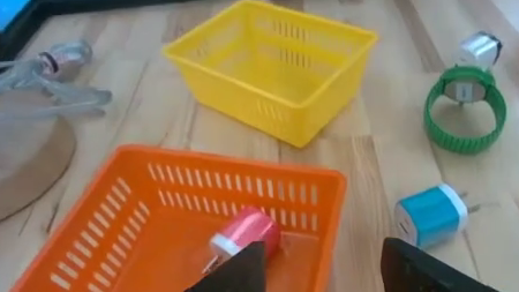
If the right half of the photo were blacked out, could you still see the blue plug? no
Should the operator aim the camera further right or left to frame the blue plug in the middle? right
